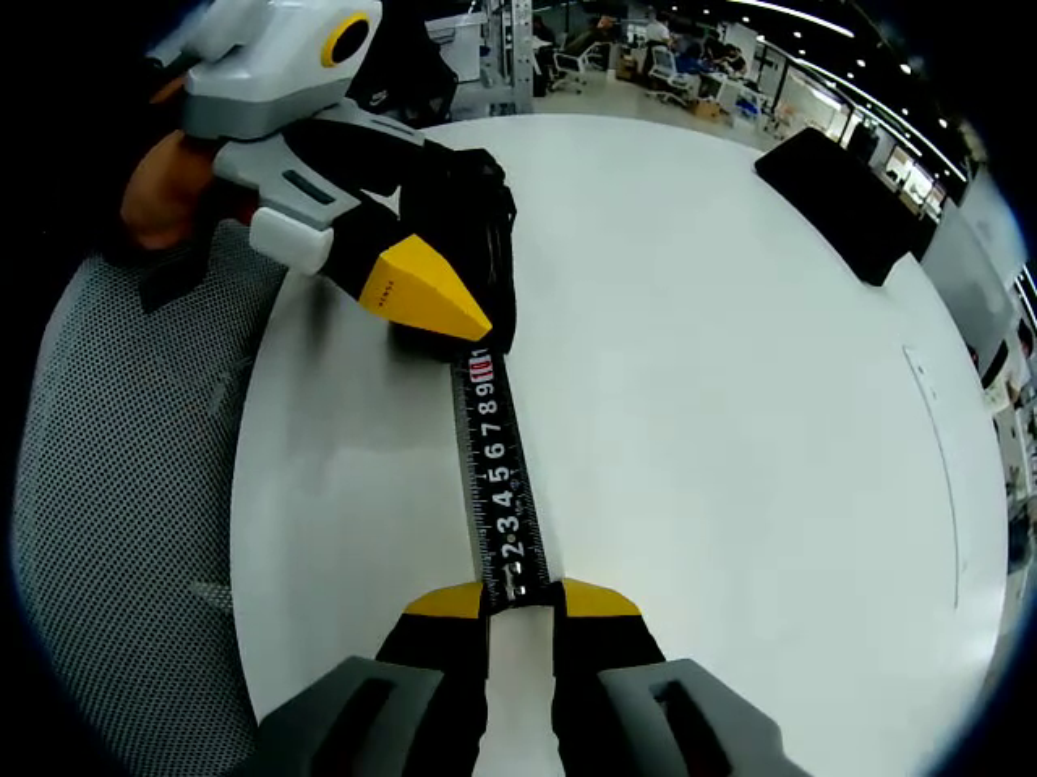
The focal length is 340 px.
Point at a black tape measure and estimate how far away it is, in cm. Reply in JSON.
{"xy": [498, 494], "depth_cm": 11.9}
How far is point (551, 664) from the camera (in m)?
0.110
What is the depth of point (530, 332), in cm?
17.0
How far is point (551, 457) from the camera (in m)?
0.145
